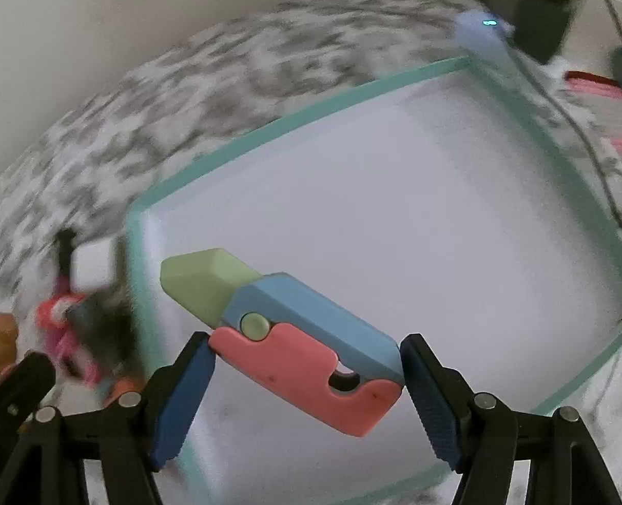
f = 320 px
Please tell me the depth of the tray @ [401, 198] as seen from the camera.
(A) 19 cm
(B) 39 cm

A

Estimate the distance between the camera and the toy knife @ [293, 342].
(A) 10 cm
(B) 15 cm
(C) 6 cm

A

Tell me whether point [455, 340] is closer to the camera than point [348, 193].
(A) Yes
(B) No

A

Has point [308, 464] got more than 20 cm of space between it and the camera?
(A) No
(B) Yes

A

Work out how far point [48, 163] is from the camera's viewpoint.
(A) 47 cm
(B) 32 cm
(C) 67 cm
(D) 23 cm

B

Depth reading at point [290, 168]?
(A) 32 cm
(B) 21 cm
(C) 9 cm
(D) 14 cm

B

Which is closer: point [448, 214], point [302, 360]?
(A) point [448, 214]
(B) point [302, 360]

B

